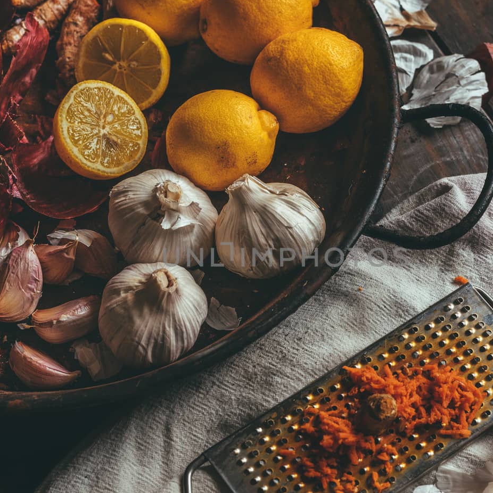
What would you say the width of the halved lemon located at <99, 130> is, in centimetres? Leave out the unit.
5.3
I'm wondering how far the halved lemon located at <99, 130> is from the turmeric root located at <74, 35>. Use centimetres. Leave out the unit.
7.2
